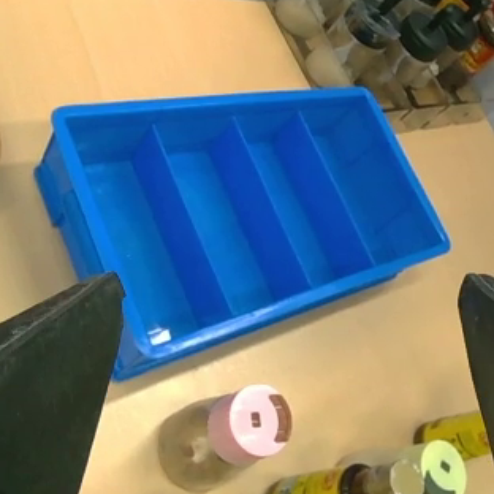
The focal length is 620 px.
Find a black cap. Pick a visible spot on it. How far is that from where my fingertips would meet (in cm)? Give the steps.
Where the fingertips would meet: pixel (290, 284), depth ~ 14.9 cm
Black cap: pixel (425, 40), depth ~ 72.9 cm
Forward = object depth - fingertip depth = 72.9 - 14.9 = 58.0 cm
Right of the fingertips ~ 13.6 cm
Down from the fingertips ~ -22.4 cm
Distance = sqrt(forward**2 + right**2 + down**2) = sqrt(58.0**2 + 13.6**2 + (-22.4)**2) = 63.6 cm
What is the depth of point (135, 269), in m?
0.51
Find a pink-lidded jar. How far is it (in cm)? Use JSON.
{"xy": [220, 436], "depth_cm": 39.7}
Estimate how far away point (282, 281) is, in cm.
55.9
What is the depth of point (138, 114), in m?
0.49
